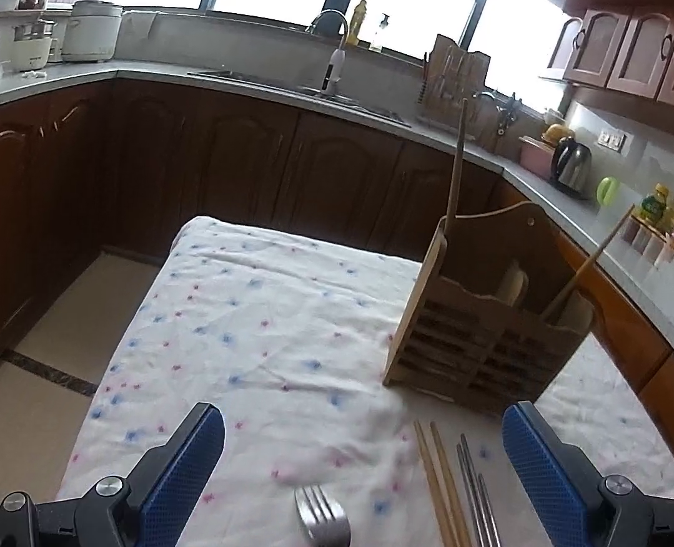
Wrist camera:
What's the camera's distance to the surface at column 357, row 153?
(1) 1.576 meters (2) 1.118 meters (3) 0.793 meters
2
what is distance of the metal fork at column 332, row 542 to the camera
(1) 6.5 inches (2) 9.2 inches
1
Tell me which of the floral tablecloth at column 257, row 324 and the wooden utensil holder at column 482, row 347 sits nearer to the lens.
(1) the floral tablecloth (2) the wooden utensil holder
2
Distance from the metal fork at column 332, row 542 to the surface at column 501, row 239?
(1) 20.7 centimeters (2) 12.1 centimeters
1
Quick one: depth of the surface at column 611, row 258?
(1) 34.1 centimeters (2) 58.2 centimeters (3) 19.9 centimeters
2
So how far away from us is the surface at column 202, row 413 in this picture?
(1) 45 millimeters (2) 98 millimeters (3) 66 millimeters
2
